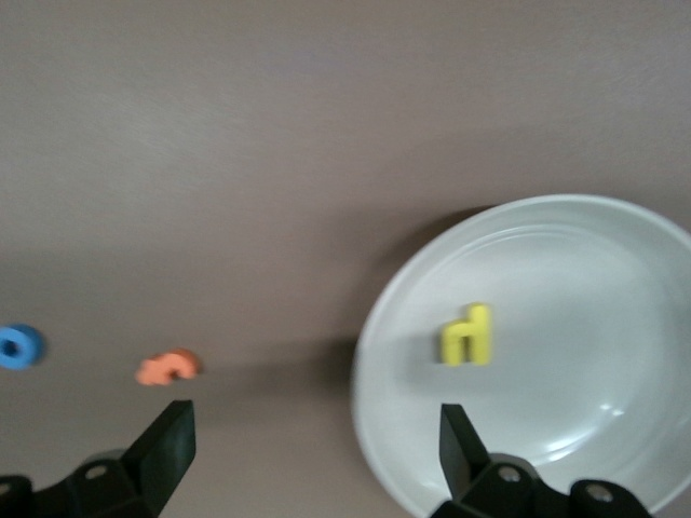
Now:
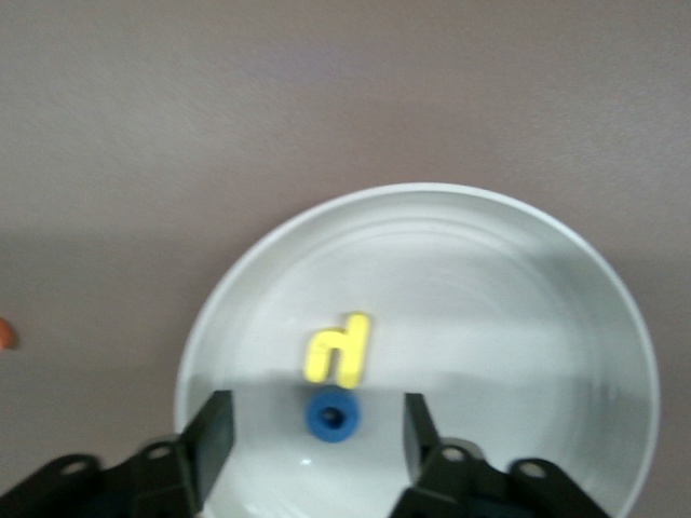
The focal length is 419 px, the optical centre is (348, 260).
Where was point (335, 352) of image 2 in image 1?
[466, 339]
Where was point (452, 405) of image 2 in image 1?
[563, 367]
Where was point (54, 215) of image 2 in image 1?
[220, 261]
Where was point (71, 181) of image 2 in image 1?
[231, 232]
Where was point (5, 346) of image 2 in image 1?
[195, 370]
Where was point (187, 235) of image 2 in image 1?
[330, 262]
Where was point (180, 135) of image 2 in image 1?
[316, 181]
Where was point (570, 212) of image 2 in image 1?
[647, 196]
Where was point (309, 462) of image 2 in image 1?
hidden
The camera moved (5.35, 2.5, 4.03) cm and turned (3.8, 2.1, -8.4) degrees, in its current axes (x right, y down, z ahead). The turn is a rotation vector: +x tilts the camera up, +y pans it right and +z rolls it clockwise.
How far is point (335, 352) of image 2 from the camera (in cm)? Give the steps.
Same point in image 1: (466, 339)
Lens distortion: small
Corrected for the turn = (466, 339) rotated by (-3.8, -2.1, 8.4) degrees = (437, 383)
Parallax in x = 437 − 335 = 102 px
Pixels from centre = 437 − 348 = 89 px
Depth = (focal length × move right − pixels from centre × move ahead) / parallax = (419 × 5.35 − 89 × 4.03) / 102 = (2241.65 − 358.67) / 102 = 1882.98 / 102 = 18.5 cm
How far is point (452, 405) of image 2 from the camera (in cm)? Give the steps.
Same point in image 1: (563, 367)
Lens distortion: small
Corrected for the turn = (563, 367) rotated by (-3.8, -2.1, 8.4) degrees = (528, 424)
Parallax in x = 528 − 452 = 76 px
Pixels from centre = 528 − 348 = 180 px
Depth = (focal length × move right − pixels from centre × move ahead) / parallax = (419 × 5.35 − 180 × 4.03) / 76 = (2241.65 − 725.4) / 76 = 1516.25 / 76 = 20.0 cm
